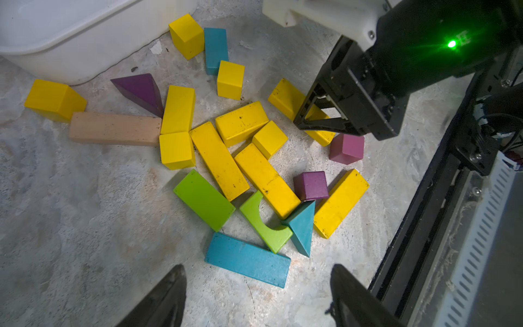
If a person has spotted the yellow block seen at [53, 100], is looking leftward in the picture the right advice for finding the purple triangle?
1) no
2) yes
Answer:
1)
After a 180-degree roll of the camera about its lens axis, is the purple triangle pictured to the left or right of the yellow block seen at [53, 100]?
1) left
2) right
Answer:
1)
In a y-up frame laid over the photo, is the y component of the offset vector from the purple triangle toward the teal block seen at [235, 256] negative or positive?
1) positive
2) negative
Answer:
2)
